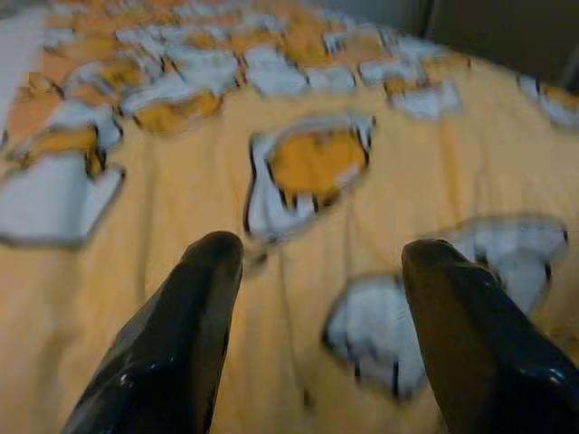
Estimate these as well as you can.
The point at column 122, row 268 is at a depth of 28 centimeters.
Seen from the camera, the point at column 450, row 263 lies at a depth of 8 centimeters.
Relative to the camera, the point at column 478, row 128 sits at a depth of 48 centimeters.
The point at column 189, row 67 sits 63 centimeters from the camera.
From the viewpoint of this photo, the point at column 54, row 74 is 58 centimeters away.
From where the picture was taken, the point at column 378, row 392 is about 31 centimeters away.
